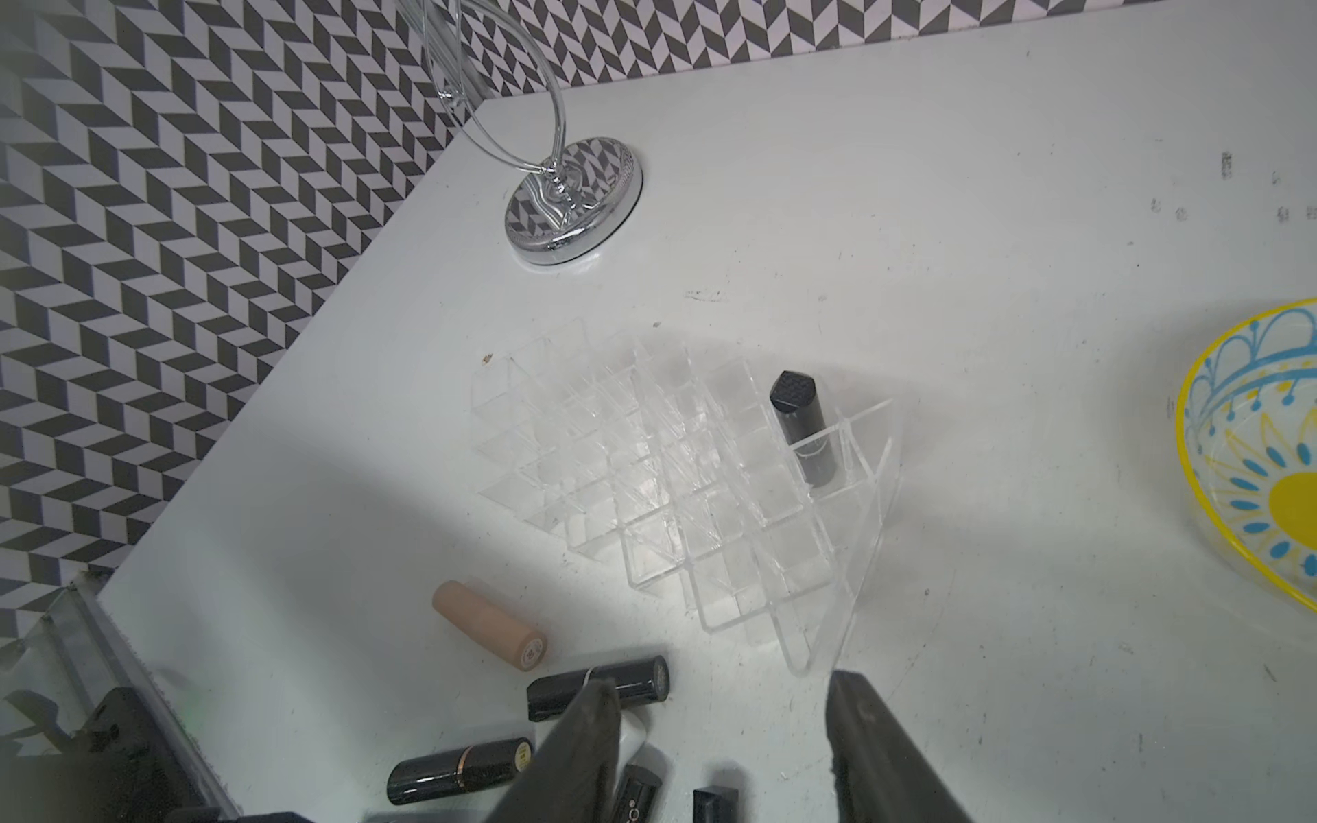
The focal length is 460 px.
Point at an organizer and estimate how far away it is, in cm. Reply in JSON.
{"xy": [633, 438], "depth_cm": 31.1}
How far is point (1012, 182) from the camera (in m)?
0.310
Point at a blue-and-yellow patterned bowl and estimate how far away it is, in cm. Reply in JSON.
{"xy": [1237, 452], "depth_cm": 18.9}
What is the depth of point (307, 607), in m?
0.340
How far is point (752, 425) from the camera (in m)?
0.287
